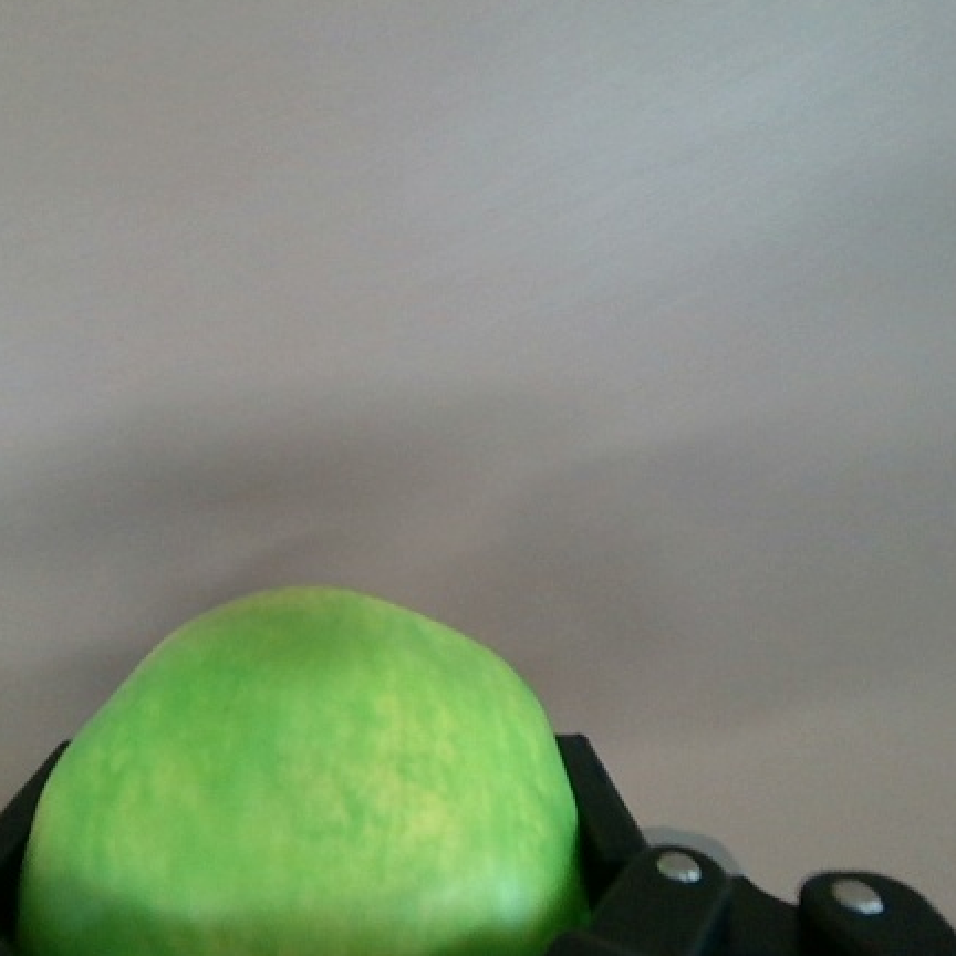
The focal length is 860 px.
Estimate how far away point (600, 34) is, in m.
0.197
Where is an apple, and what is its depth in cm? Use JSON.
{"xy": [319, 786], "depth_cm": 10.1}
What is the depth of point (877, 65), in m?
0.194
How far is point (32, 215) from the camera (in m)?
0.211
